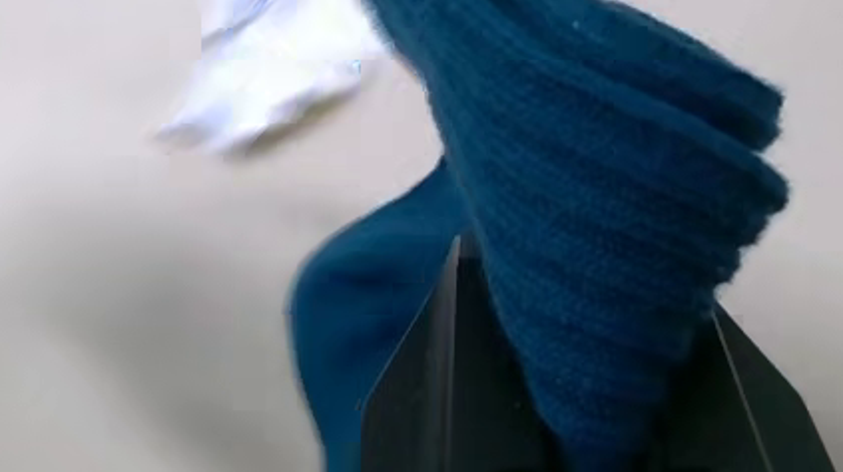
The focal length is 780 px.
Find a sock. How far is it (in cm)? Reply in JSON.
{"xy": [614, 180], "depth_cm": 5.7}
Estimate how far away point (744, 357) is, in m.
0.070
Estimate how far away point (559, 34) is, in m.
0.063
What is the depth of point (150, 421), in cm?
27.5
